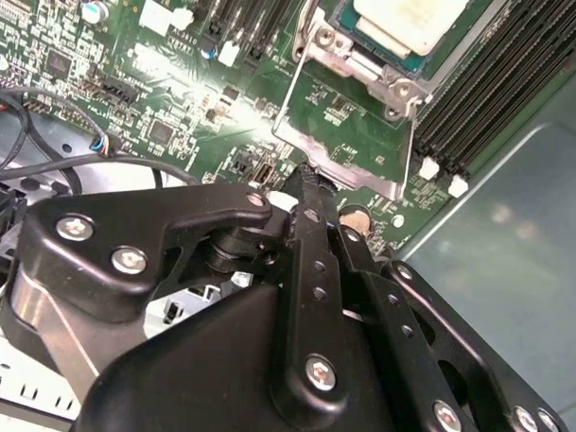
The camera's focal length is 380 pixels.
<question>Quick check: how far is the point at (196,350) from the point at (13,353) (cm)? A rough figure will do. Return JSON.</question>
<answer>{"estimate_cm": 18}</answer>
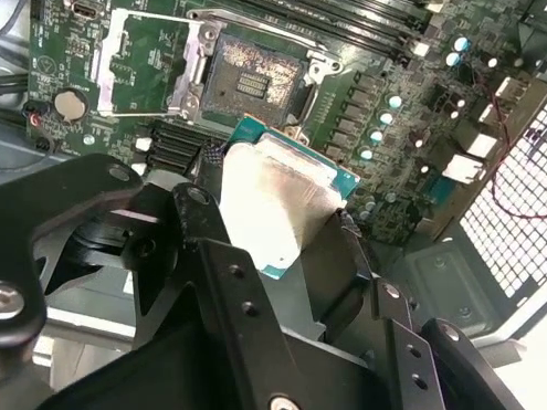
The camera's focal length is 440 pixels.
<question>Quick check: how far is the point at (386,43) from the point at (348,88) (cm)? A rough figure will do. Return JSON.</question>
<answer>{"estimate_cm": 3}</answer>
